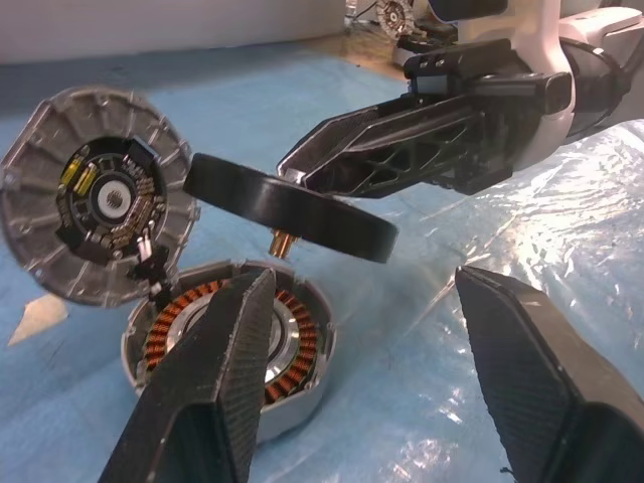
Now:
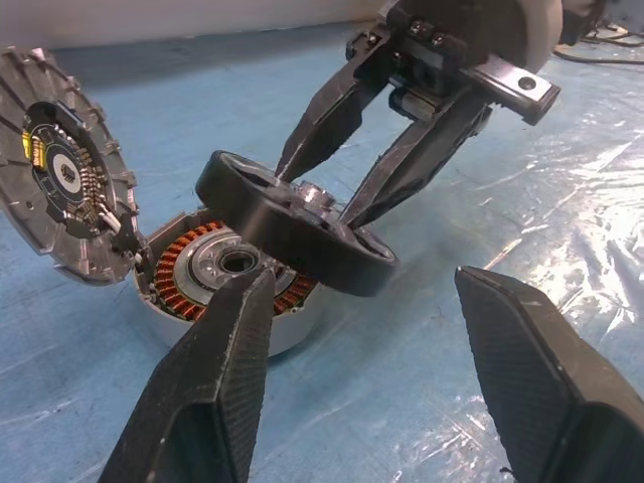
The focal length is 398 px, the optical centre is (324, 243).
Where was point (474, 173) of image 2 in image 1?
[419, 202]
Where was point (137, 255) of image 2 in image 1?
moved
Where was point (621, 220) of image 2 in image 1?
[554, 246]
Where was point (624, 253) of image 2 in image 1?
[557, 279]
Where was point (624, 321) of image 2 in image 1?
hidden
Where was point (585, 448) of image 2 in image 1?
on the gripper
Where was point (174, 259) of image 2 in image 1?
moved
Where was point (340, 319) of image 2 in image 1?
hidden
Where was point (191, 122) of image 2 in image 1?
hidden
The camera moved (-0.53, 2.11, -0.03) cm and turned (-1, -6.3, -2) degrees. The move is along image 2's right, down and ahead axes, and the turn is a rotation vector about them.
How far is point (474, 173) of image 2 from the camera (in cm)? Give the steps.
Same point in image 1: (419, 202)
Lens distortion: small
Corrected for the turn = (419, 202) rotated by (1, 6.3, 2) degrees = (468, 198)
Parallax in y = 198 - 173 = 25 px
Pixels from centre = 198 - 243 = -45 px
Depth = (focal length × move down - pixels from centre × move ahead) / parallax = (398 × 2.11 - (-45) × (-0.03)) / 25 = (839.78 - 1.35) / 25 = 838.43 / 25 = 33.5 cm
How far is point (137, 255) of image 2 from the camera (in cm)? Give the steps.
Same point in image 1: it moved, so can't triangulate
Depth by eye ≈ 17.1 cm
